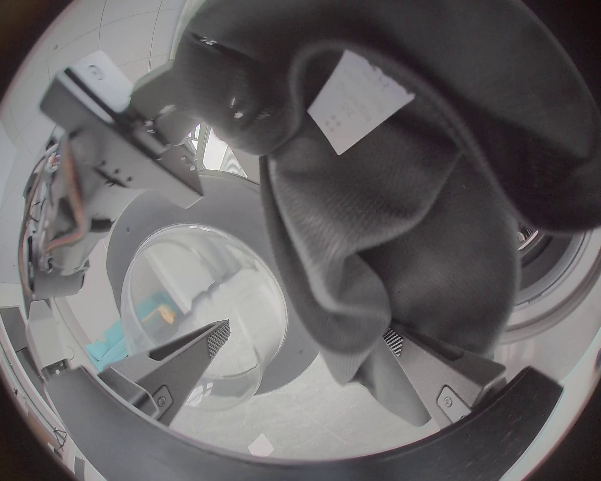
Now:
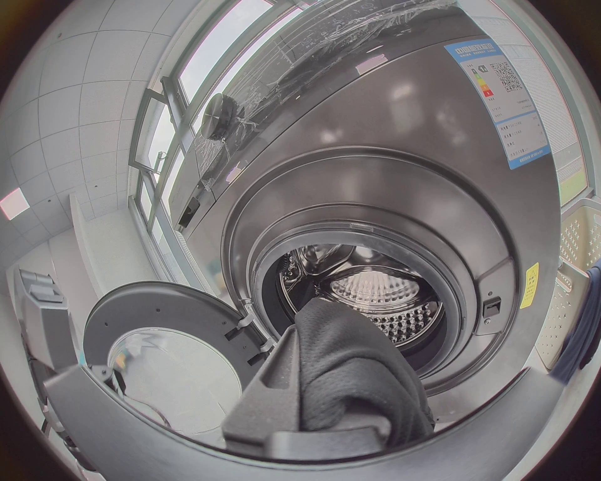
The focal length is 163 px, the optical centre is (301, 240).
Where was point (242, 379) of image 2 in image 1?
[291, 306]
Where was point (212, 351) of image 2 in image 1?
[251, 258]
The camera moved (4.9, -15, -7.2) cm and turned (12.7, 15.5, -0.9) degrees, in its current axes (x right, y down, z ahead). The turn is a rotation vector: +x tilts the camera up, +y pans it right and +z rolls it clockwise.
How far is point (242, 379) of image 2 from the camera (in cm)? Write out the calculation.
Same point in image 1: (291, 306)
Lens distortion: too large to triangulate
Estimated depth ≈ 26.9 cm
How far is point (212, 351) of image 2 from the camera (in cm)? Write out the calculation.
Same point in image 1: (251, 258)
Lens distortion: too large to triangulate
Estimated depth ≈ 25.6 cm
